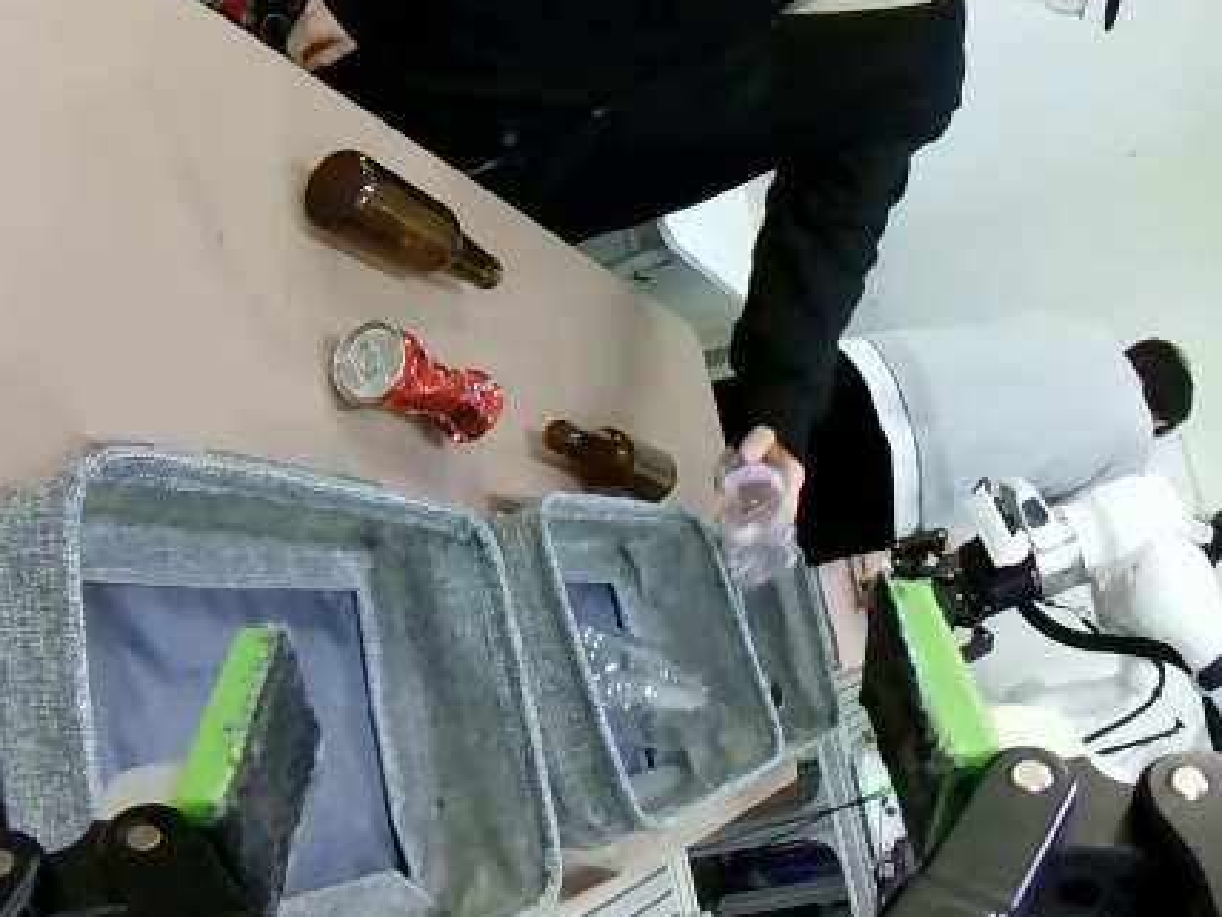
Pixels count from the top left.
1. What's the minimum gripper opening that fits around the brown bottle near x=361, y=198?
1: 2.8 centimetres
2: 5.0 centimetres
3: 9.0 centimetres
2: 5.0 centimetres
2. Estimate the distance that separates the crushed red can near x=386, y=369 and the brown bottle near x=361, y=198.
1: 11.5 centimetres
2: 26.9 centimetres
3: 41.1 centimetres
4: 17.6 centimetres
1: 11.5 centimetres
